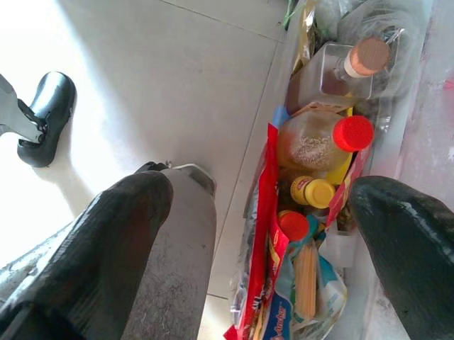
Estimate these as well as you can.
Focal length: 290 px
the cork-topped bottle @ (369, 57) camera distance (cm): 29.3
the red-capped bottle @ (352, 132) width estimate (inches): 3.0
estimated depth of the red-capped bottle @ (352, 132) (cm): 30.8
